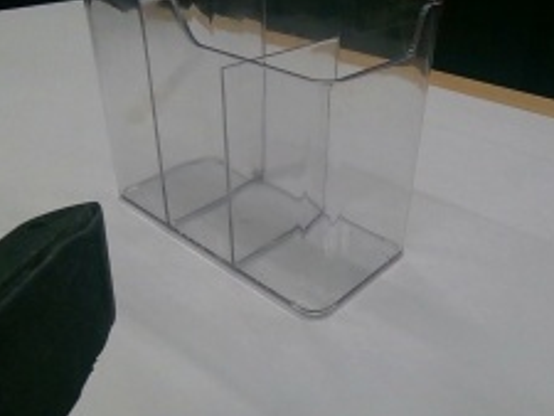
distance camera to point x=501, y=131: 32.6 cm
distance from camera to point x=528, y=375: 16.5 cm
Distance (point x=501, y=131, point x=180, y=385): 25.5 cm
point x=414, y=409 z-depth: 15.5 cm
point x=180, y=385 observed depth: 16.4 cm
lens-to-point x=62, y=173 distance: 27.6 cm
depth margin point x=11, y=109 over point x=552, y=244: 12.5 cm
